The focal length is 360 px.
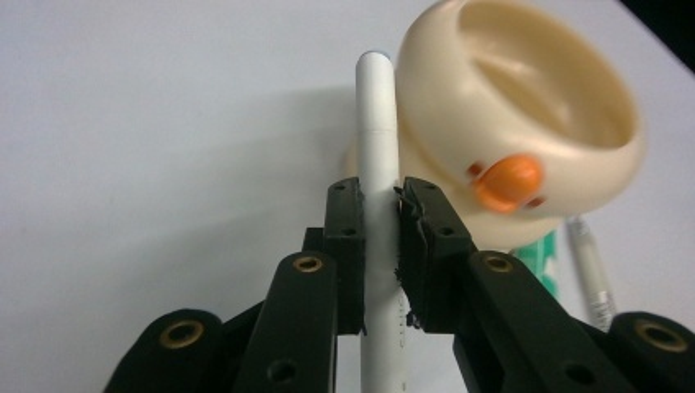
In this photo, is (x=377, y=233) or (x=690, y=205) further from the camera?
(x=690, y=205)

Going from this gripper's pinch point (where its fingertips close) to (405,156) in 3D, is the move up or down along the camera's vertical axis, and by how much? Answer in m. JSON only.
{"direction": "up", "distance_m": 0.022}

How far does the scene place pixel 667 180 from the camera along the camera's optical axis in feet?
1.00

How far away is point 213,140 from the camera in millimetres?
186

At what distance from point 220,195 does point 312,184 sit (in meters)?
0.05

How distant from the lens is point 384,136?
115 mm

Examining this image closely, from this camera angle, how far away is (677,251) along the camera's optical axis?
0.855 ft

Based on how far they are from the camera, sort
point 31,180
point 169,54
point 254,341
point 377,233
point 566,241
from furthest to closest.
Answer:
point 566,241 > point 169,54 > point 31,180 > point 377,233 > point 254,341

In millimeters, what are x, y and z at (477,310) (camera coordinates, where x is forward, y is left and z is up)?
(65, -24, -21)

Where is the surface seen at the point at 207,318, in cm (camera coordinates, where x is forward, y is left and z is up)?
(6.2, 2.5, -2.1)

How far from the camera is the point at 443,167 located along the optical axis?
0.410ft

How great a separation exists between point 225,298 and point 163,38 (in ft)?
0.53

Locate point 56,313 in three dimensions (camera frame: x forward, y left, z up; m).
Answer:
(0.129, 0.107, -0.043)

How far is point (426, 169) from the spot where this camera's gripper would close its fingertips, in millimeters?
31

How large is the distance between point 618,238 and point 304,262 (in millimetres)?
265

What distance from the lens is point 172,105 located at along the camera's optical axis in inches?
7.43

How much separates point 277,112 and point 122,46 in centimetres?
9.3

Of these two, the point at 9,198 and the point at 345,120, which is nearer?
the point at 9,198

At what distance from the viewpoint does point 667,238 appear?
0.867ft

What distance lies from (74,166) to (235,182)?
0.07 m

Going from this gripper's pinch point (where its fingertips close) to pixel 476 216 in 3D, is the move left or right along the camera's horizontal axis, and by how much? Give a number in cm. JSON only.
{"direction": "right", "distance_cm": 3.9}

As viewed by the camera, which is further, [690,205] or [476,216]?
[690,205]

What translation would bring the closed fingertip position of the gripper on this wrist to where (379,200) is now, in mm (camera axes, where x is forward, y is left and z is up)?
(-10, 0, 6)

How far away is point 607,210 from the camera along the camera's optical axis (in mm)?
258

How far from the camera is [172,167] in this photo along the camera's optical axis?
0.564 feet

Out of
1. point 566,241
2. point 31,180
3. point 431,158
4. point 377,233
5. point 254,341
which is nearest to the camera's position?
point 254,341

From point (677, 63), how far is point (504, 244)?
48.8 centimetres
